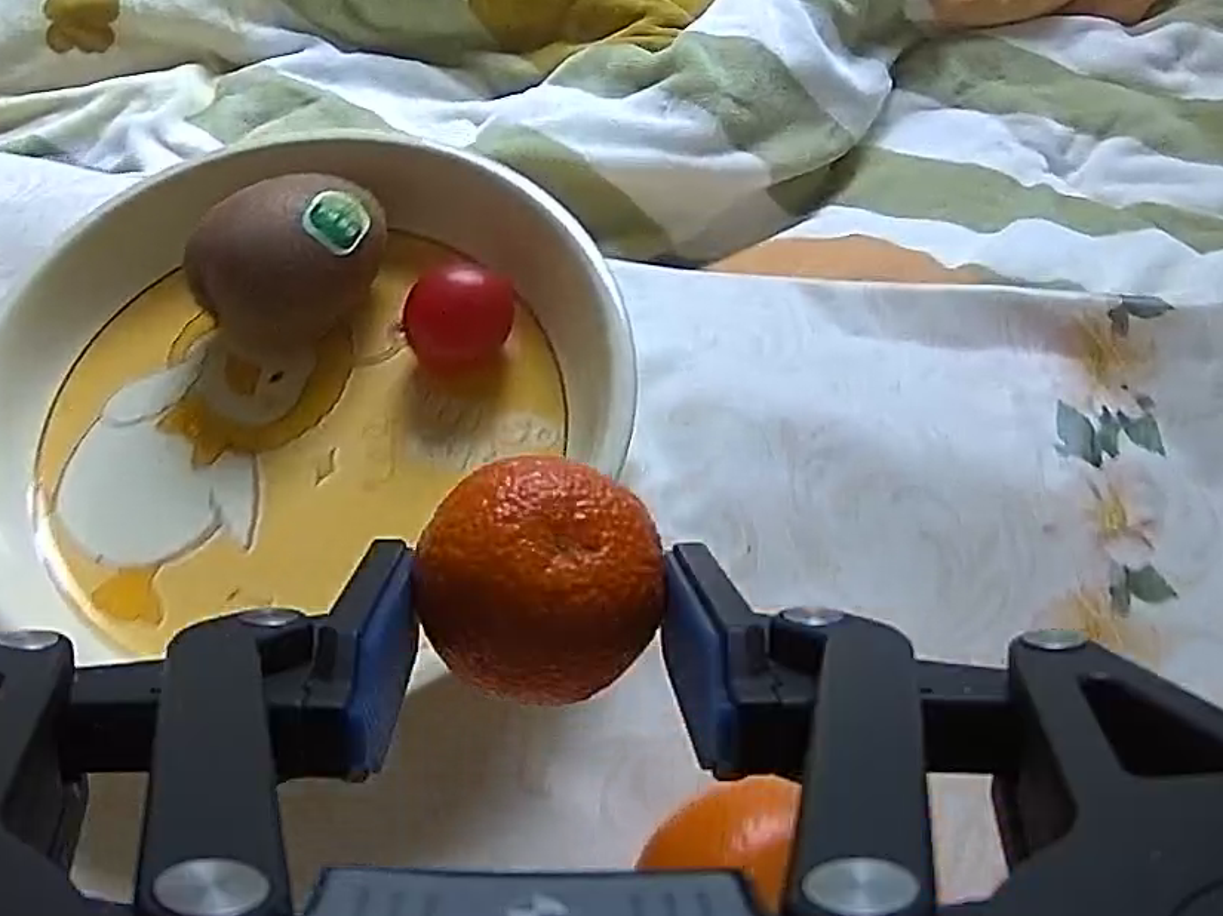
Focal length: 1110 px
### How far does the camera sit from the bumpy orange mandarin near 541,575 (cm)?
Looks like 12.5 cm.

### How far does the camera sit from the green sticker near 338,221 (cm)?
Looks like 31.3 cm.

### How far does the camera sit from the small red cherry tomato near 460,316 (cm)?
Looks like 30.7 cm.

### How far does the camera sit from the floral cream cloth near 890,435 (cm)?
Looks like 30.2 cm.

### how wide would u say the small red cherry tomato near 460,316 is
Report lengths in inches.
It's about 1.2 in across.

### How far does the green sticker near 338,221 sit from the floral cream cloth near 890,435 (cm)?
About 16.9 cm apart.

